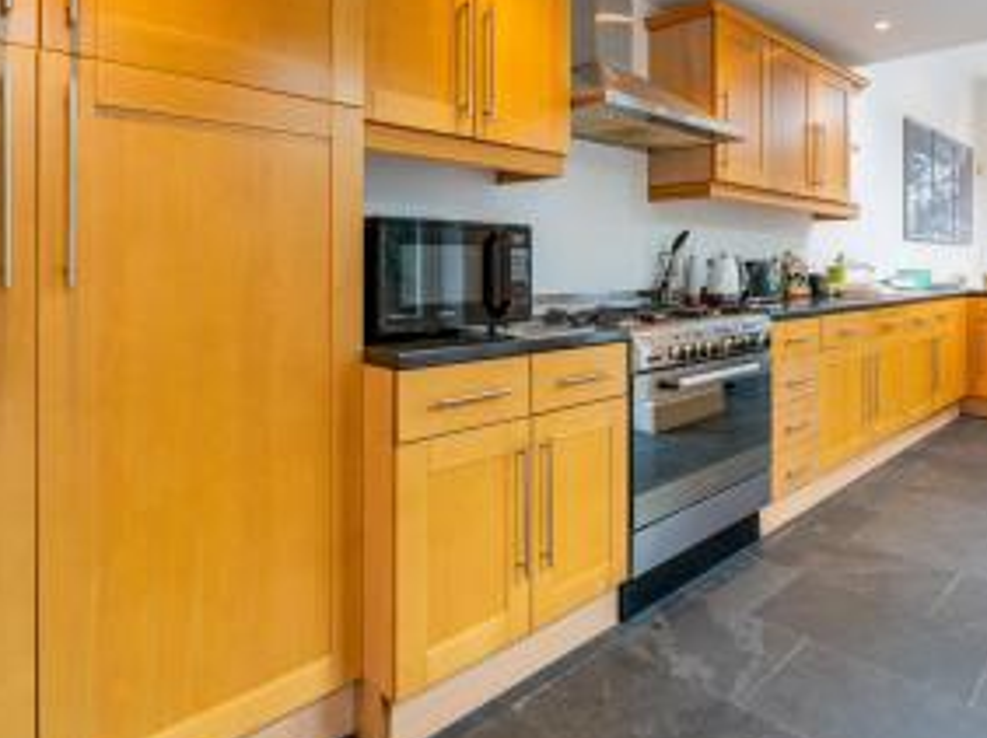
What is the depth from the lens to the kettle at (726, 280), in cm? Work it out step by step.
Edges: (724, 251), (724, 303)
True size parallel to the image plane ≈ 25.0 cm
Size in the image = 303 - 251 = 52 px
Focal length ≈ 660 px
Distance from the camera = focal length * true size / size in the image = 660 * 25.0 / 52 = 317.3 cm
